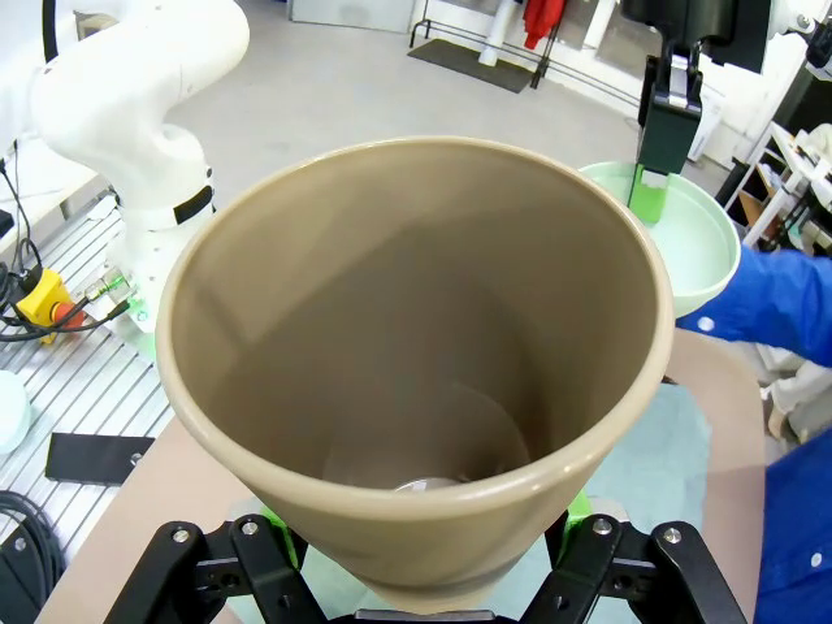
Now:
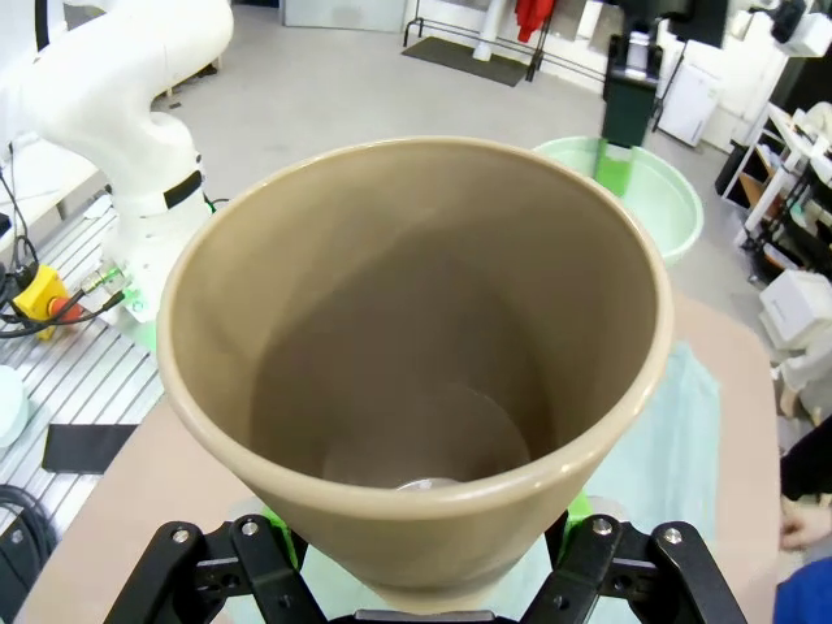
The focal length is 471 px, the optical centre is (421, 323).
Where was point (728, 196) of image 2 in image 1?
[727, 213]
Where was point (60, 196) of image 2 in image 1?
[64, 196]
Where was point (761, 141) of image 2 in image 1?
[762, 160]
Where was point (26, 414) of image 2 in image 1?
[28, 420]
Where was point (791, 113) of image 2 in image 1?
[793, 134]
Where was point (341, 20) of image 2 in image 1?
[348, 18]
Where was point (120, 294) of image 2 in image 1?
[125, 303]
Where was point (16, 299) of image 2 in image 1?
[19, 304]
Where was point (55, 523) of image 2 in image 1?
[58, 531]
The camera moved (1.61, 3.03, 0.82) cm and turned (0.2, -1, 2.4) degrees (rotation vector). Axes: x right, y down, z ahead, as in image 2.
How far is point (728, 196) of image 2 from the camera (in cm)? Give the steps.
In image 1: (727, 213)
Lens distortion: too large to triangulate
Depth: about 257.5 cm
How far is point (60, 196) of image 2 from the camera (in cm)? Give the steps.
In image 1: (64, 196)
Lens distortion: too large to triangulate
Depth: about 62.7 cm
